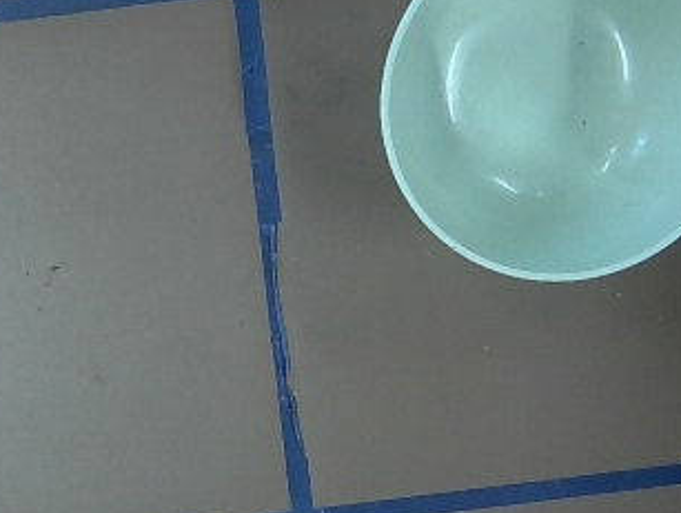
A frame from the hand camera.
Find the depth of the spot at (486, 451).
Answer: ~18.7 in
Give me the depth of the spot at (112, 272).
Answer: ~17.2 in
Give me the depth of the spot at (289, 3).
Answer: ~16.3 in
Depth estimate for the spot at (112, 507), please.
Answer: ~18.3 in
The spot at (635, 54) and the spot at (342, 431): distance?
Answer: ~8.0 in
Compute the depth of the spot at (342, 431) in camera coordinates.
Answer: ~18.3 in
